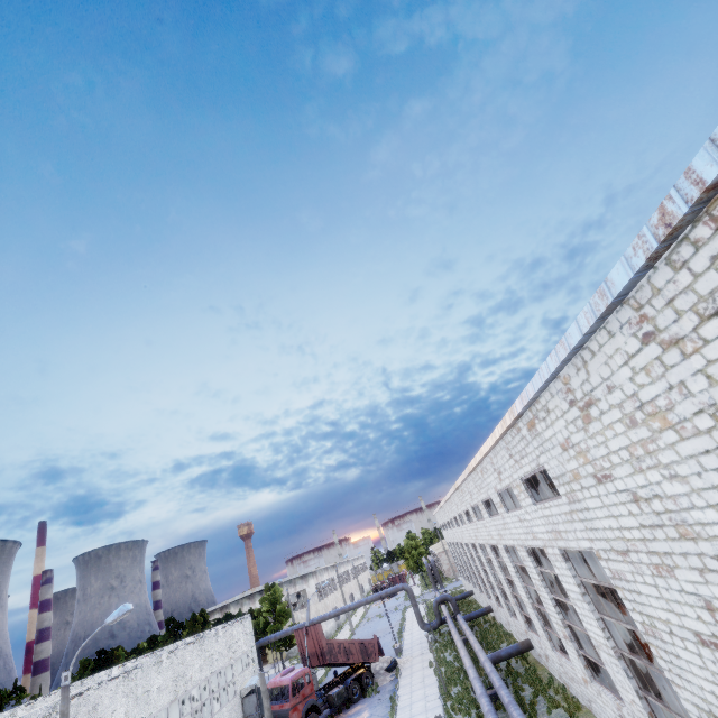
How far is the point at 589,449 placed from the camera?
858cm

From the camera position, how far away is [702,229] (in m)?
4.44

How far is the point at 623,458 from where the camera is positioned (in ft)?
24.6

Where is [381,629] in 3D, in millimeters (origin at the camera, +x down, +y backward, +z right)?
(37192, -49281, 3157)

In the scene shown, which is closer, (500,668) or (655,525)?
(655,525)

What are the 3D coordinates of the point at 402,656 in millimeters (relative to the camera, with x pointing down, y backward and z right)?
(28287, -34094, 4102)

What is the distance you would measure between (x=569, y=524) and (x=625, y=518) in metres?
3.35

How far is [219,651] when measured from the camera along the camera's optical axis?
30.4 m

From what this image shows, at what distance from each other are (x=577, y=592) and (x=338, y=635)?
59.2m

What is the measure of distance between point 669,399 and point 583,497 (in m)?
5.01

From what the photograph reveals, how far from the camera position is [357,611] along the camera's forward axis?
250 ft

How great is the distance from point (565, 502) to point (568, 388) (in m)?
4.45

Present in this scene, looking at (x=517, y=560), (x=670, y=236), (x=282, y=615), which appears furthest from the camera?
(x=282, y=615)

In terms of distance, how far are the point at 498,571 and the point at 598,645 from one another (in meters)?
13.2

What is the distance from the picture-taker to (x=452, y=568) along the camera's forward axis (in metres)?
65.8

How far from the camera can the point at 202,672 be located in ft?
90.4

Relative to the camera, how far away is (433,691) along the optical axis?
24.1m

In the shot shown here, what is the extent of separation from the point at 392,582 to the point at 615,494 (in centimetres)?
8399

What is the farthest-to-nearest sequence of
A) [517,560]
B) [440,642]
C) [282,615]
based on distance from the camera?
[282,615]
[440,642]
[517,560]

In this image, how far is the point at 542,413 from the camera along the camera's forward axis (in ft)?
33.6

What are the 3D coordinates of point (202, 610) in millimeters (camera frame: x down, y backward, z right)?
(30693, -43750, -19072)

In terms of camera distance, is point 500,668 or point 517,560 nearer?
point 517,560

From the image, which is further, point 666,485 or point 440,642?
point 440,642
